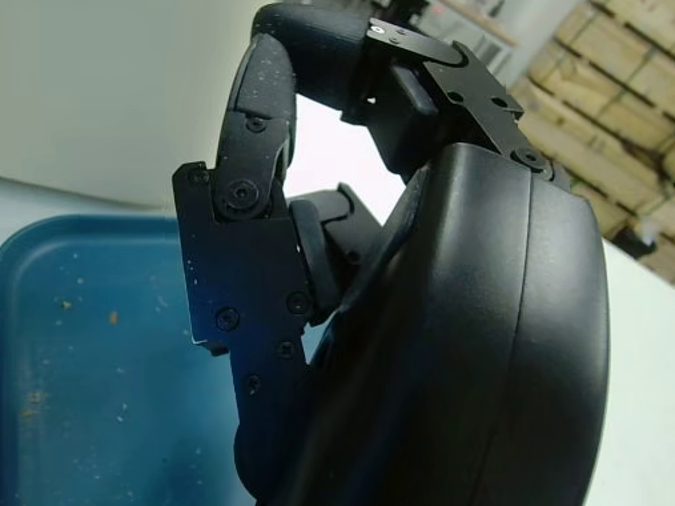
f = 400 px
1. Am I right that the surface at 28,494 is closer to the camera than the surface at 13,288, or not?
yep
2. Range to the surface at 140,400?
approx. 17.2 centimetres
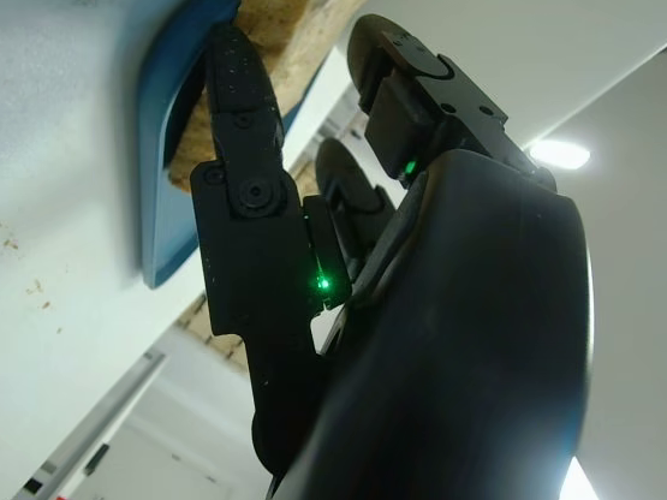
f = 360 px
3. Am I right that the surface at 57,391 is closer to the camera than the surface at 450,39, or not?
nope
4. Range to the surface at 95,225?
approx. 15.1 centimetres
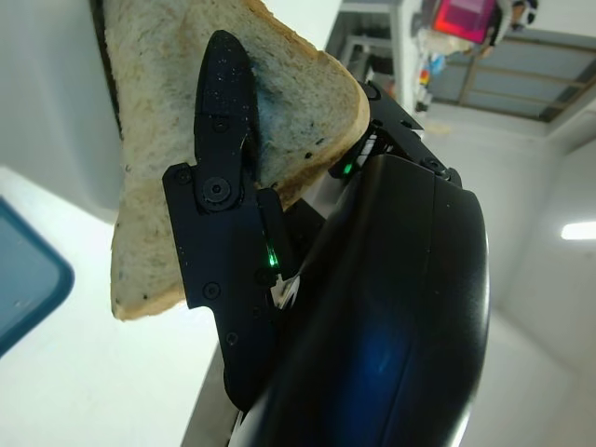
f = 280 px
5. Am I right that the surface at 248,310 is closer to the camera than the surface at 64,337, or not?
yep
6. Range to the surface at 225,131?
approx. 8.1 centimetres
